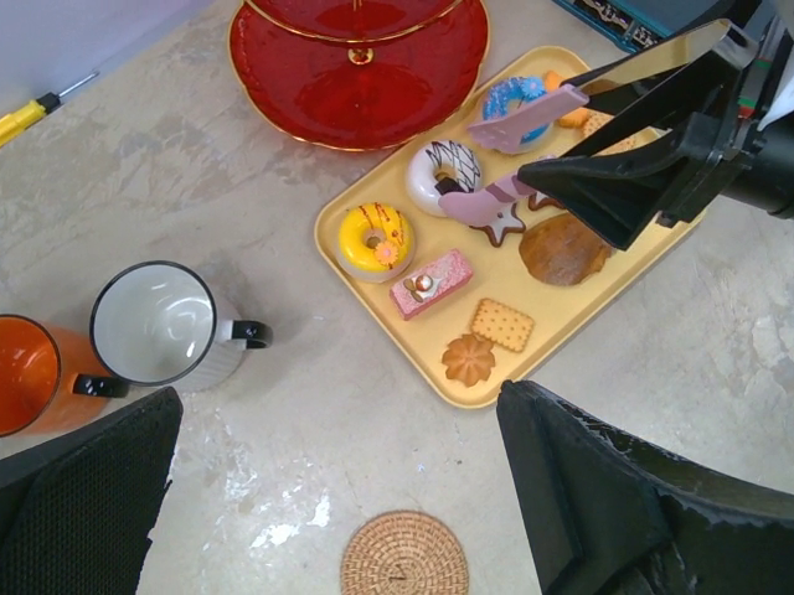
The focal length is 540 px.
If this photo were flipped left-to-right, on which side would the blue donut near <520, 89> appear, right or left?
left
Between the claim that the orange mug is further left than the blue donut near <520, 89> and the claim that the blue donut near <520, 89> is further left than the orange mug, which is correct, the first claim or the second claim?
the first claim
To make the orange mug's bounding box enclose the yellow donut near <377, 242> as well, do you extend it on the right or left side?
right
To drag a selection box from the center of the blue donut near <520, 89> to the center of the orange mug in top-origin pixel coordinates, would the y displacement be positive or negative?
positive
